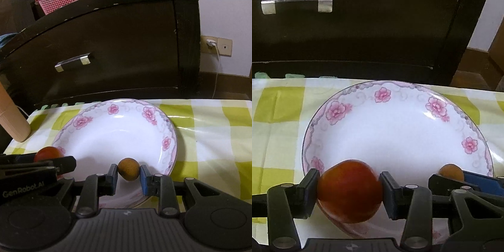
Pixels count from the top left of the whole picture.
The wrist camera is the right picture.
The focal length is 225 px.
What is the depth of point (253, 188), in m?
0.192
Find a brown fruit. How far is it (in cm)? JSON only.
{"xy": [451, 172], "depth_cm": 18.6}
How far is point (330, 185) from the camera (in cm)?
12.9
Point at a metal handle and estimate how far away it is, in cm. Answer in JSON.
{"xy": [325, 4], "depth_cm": 24.9}
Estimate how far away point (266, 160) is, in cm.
21.3
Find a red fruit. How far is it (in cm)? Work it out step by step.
Position in the image: (351, 191)
Edge pixels: (319, 203), (380, 182)
Size in the image = sqrt((380 - 319)**2 + (203 - 182)**2) = 65 px
True size ~ 3.9 cm
Depth = focal length * true size / size in the image = 225 * 3.9 / 65 = 13.5 cm
